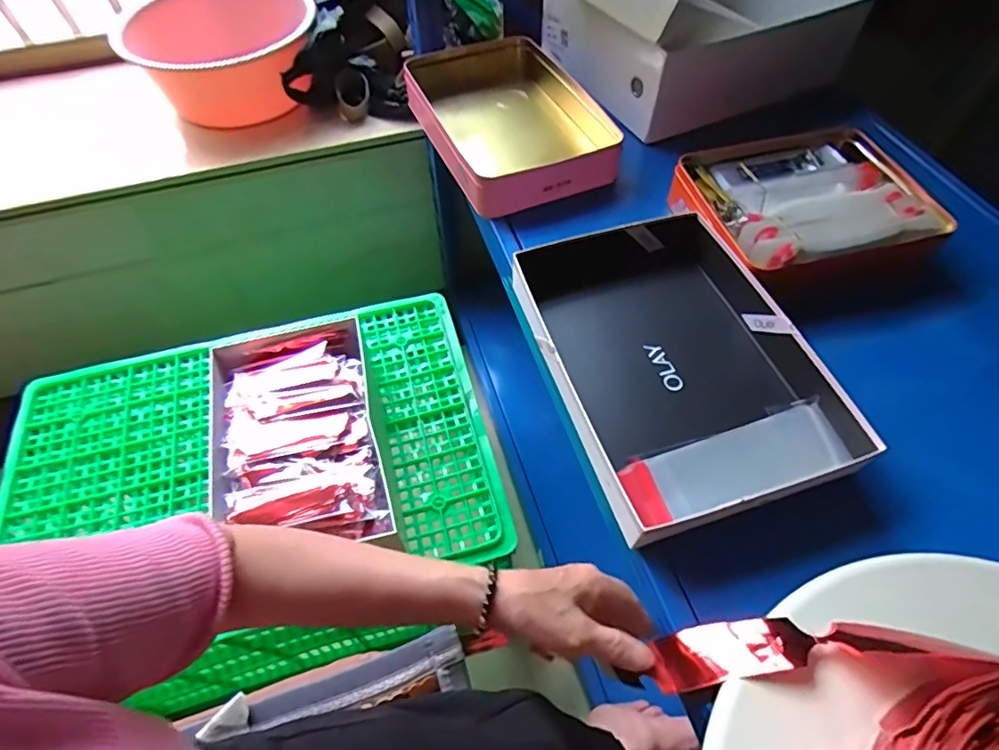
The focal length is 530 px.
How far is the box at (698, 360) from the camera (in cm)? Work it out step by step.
Opposite edges: (633, 224), (759, 505)
Physical size ≈ 29.6 cm
Size in pixels = sqrt((759 - 633)^2 + (505 - 224)^2) = 308 px
Distance = focal length * physical size / size in pixels = 530 * 29.6 / 308 = 50.9 cm
